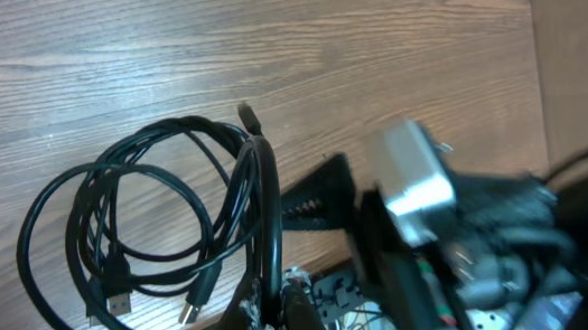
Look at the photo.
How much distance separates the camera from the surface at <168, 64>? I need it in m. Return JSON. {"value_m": 0.434}
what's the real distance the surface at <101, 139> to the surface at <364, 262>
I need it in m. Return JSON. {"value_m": 0.326}
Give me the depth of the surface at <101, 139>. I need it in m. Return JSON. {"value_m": 0.403}
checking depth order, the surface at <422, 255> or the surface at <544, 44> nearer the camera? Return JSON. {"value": "surface at <422, 255>"}
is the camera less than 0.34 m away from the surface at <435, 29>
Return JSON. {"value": false}
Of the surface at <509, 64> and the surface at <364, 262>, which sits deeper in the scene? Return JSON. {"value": "surface at <509, 64>"}
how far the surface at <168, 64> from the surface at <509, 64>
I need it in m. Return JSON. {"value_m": 0.669}
